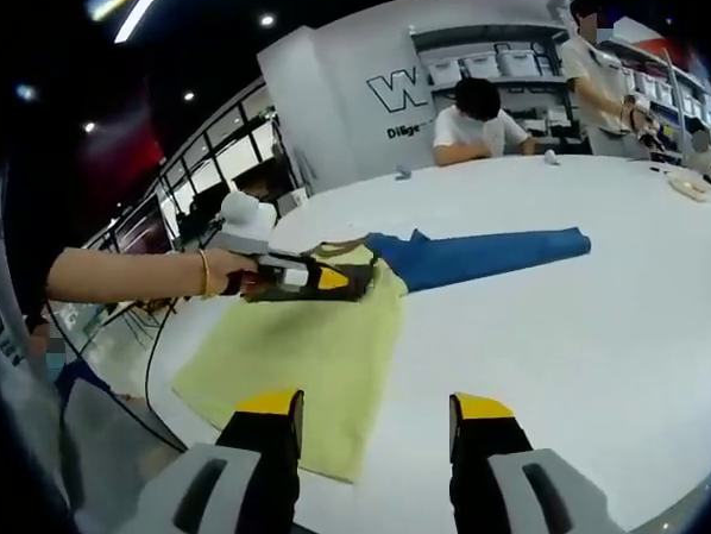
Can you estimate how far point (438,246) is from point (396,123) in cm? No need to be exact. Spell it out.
two hundred fifty-seven centimetres
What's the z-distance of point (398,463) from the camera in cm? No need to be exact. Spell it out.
fifteen centimetres
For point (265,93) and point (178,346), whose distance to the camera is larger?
point (265,93)
